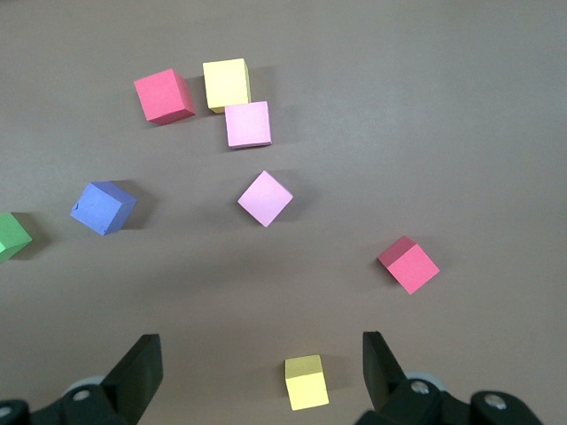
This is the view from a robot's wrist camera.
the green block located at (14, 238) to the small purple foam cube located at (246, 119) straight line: 42.7 cm
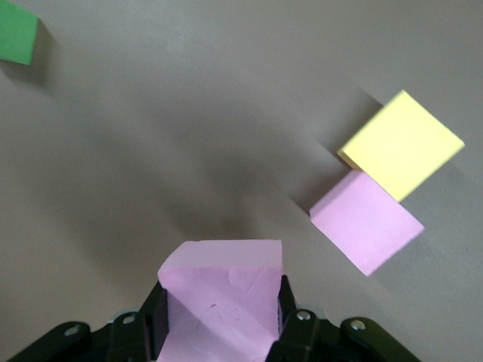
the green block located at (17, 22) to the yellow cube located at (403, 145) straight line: 43.2 cm
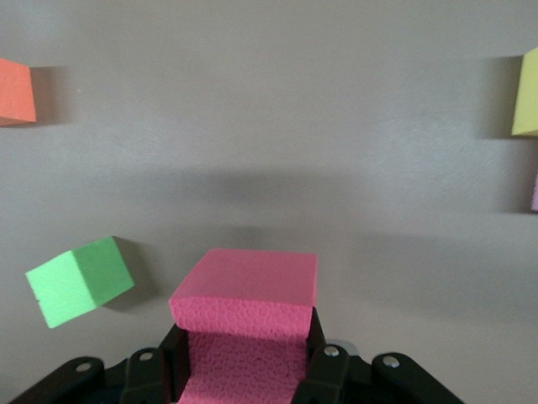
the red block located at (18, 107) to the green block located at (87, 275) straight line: 19.8 cm
